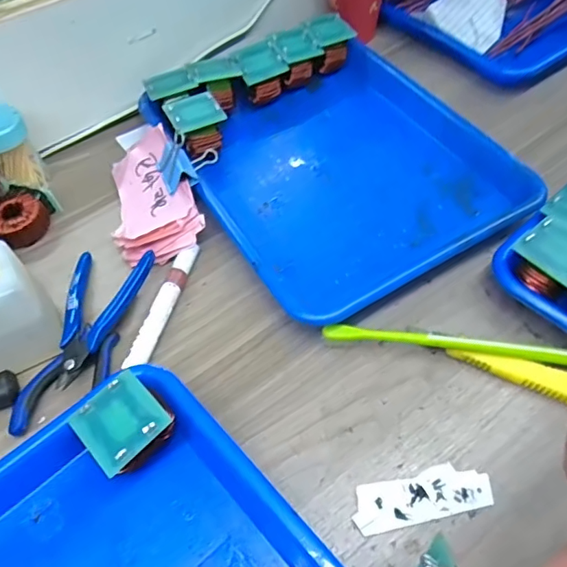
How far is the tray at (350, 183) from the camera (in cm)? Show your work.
Edges: (274, 299), (519, 160)
True span ≈ 25.5 cm
Apparent span = sqrt((519 - 274)^2 + (299 - 160)^2) = 282 px
Focal length ≈ 500 px
Distance = focal length * true span / apparent span = 500 * 25.5 / 282 = 45.2 cm
